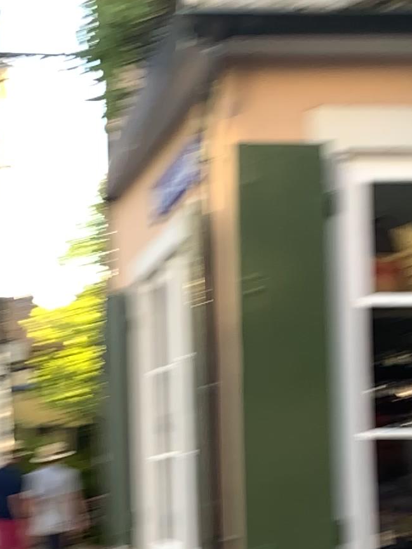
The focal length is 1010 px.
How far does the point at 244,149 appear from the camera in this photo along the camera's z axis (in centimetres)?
393

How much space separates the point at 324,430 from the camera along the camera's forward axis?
12.1 ft

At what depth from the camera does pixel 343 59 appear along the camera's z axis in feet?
13.3

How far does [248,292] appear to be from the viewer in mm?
3779

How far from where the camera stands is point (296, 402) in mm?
3720

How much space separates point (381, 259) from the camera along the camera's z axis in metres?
4.11

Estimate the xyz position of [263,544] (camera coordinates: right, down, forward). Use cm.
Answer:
(21, 98, 363)

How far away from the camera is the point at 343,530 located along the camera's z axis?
3664mm

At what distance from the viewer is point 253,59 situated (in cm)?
408

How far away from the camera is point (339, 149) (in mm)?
3990
